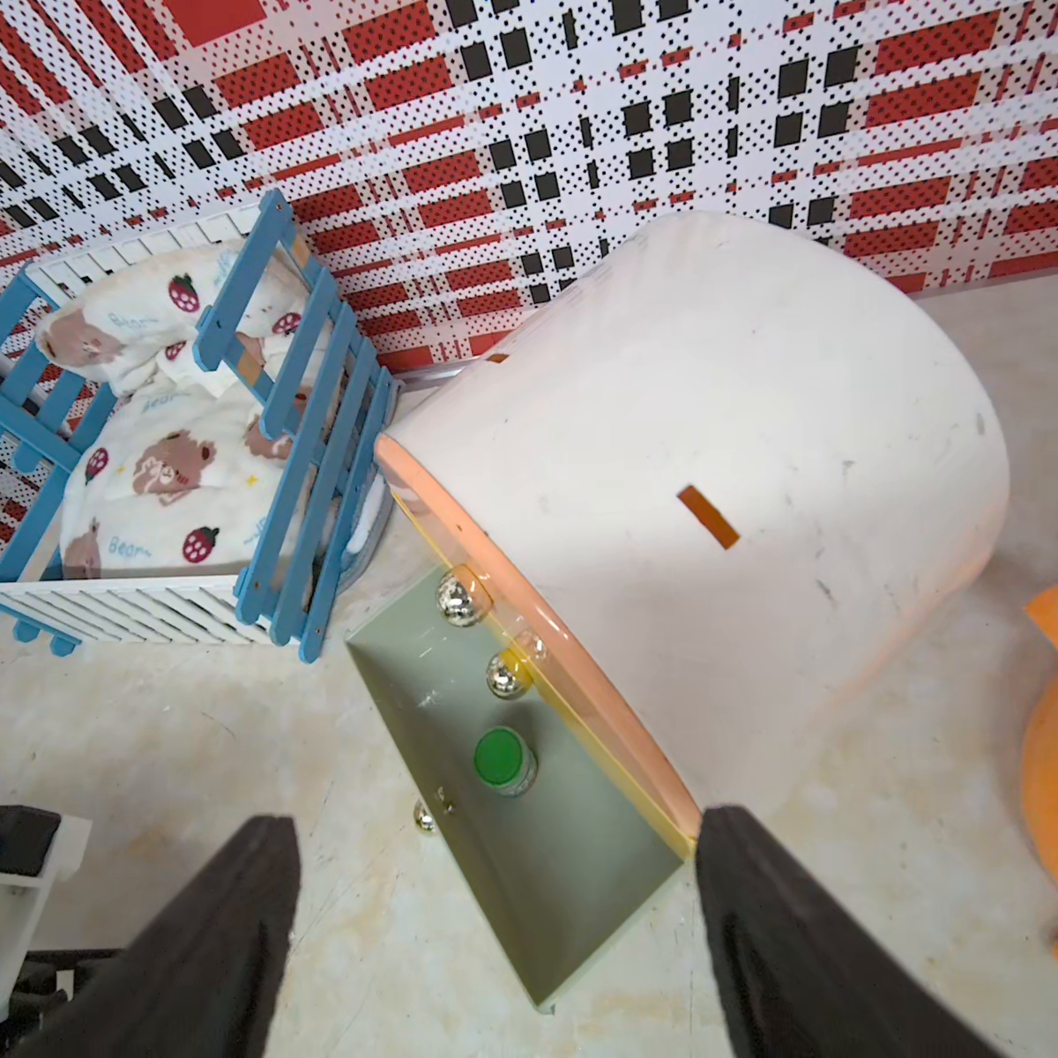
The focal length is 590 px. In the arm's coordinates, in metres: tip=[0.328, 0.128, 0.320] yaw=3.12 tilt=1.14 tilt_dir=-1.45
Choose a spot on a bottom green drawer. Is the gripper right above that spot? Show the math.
Bottom green drawer: pixel (561, 880)
Where the gripper would land: (659, 968)
Gap right in the picture ≈ -0.050 m
Gap up in the picture ≈ 0.042 m
Picture right, in the arm's axes = (cos(yaw), sin(yaw)) = (cos(3.12), sin(3.12)) = (-1.000, 0.022)
Picture up, in the arm's axes = (-sin(yaw), cos(yaw)) = (-0.022, -1.000)
Move = gap right × picture right + gap up × picture up = -0.050 × (-1.000, 0.022) + 0.042 × (-0.022, -1.000) = (0.049, -0.043) m
Goal = tip + move = (0.328, 0.128) + (0.049, -0.043) = (0.377, 0.085) m
Length of the move = √(0.049² + (-0.043)²) = 0.065 m
Lined up (within 0.02 m)? 0.065 ≥ 0.02, so no
